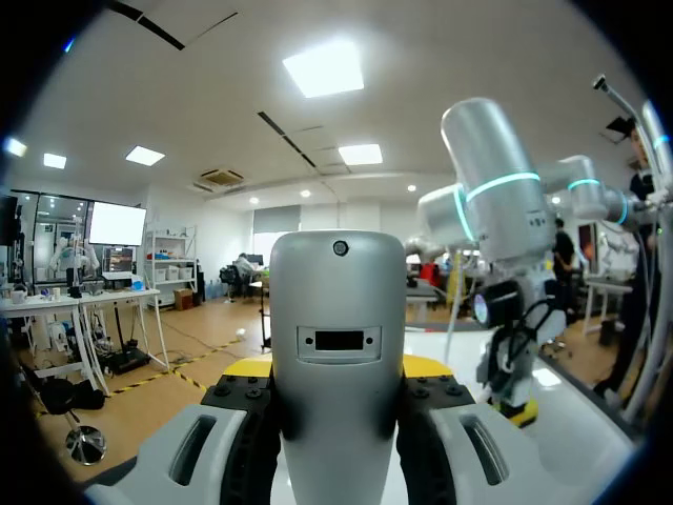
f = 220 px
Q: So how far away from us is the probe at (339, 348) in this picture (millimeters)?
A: 70 millimeters
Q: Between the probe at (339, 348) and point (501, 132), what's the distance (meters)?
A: 0.250 meters
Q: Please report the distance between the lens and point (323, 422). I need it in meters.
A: 0.066 meters
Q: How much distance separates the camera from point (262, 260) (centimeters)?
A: 552.8 centimeters
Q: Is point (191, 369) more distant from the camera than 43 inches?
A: yes
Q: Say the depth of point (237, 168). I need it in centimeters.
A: 338.5 centimeters
